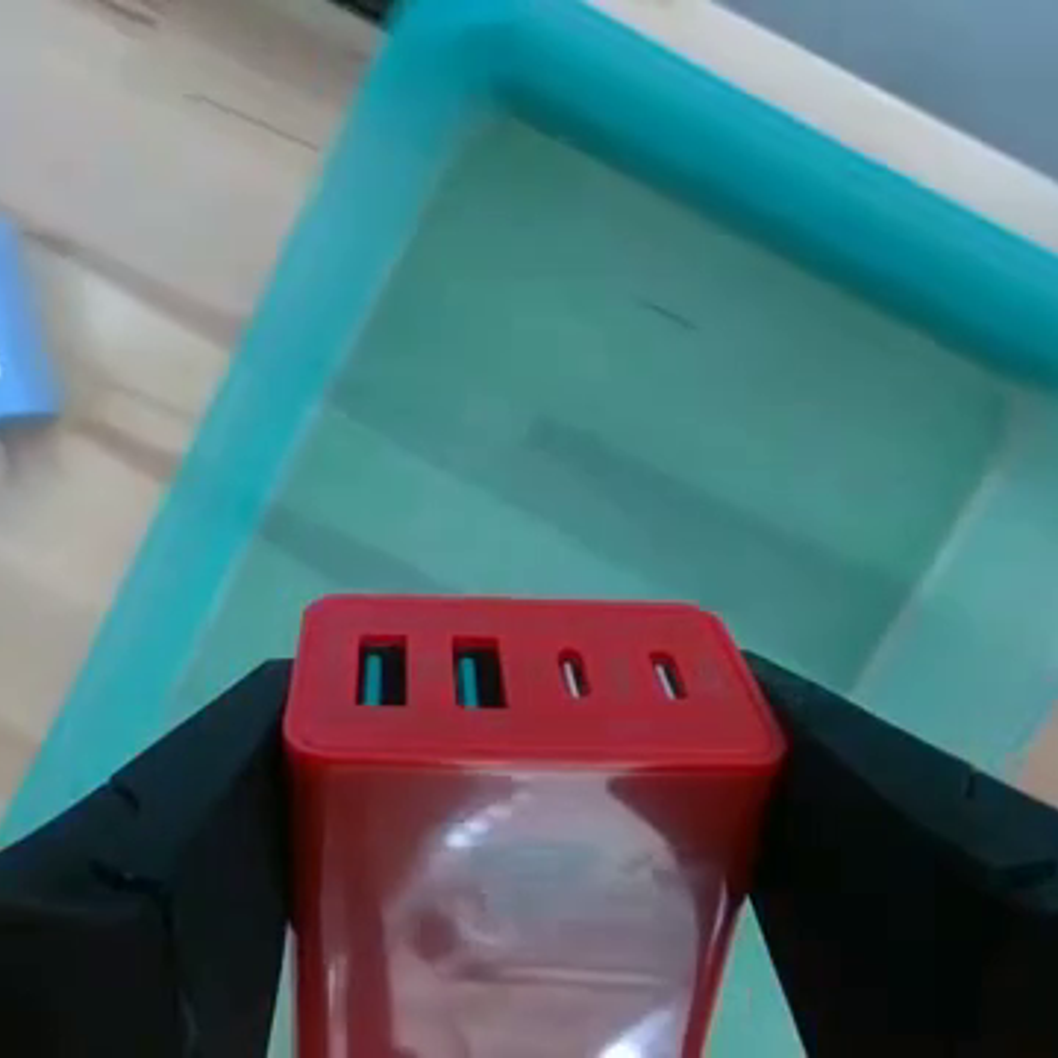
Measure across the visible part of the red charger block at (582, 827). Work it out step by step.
Actual span ≈ 4.1 cm
Edges: (292, 827), (756, 827)
Span in the image = 756 - 292 = 464 px
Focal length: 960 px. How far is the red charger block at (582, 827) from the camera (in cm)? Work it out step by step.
Distance from the camera = focal length × actual span / span in the image = 960 × 4.1 / 464 = 8.5 cm
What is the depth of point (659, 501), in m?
0.257
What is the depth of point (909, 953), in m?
0.069
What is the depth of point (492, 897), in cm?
8.5
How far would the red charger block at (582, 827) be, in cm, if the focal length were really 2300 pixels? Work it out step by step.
Distance from the camera = focal length × actual span / span in the image = 2300 × 4.1 / 464 = 20.3 cm
